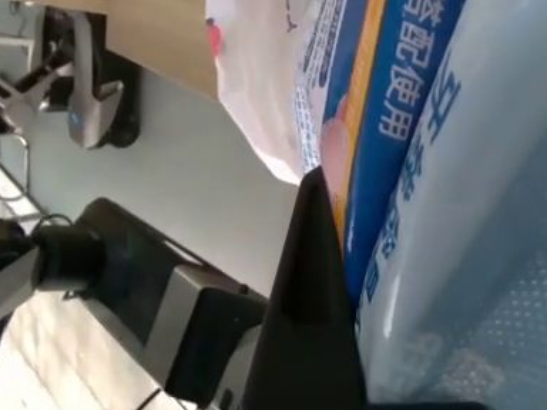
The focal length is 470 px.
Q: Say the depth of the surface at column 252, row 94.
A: 35.4cm or so.
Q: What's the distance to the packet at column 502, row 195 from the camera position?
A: 5.2cm.
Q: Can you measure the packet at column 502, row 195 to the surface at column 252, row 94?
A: Roughly 31.5cm in a straight line.
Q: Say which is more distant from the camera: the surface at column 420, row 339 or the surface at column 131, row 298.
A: That would be the surface at column 131, row 298.
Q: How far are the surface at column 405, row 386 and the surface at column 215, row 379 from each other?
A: approx 49.5cm
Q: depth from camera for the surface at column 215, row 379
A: Looks like 52.3cm.
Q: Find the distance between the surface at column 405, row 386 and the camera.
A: I'd say 6.5cm.
